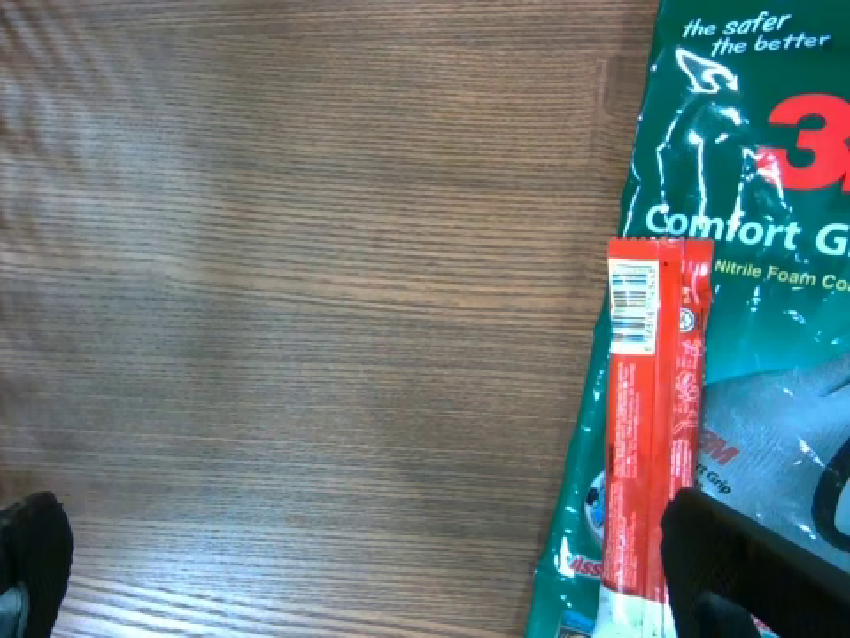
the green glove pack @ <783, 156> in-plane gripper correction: right: 133 mm, up: 39 mm
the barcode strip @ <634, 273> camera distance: 193 mm
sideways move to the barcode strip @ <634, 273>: right: 90 mm
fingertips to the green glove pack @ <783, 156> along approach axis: 115 mm
